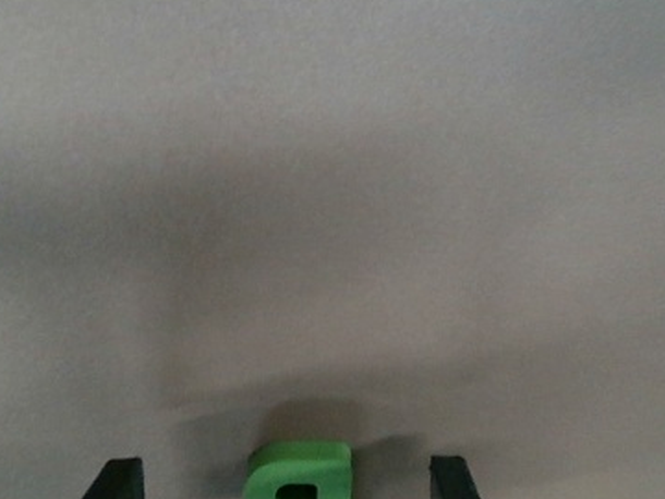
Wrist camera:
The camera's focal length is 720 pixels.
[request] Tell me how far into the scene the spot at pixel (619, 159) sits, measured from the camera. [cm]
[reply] about 15.1 cm
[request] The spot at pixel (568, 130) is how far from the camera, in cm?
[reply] about 14.9 cm
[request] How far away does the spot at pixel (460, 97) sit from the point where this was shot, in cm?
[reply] about 14.7 cm
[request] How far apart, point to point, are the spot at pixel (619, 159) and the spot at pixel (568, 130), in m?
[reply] about 0.013 m
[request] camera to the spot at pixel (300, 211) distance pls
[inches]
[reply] about 6.0 in
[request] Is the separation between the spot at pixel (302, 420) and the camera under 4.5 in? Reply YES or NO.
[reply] NO
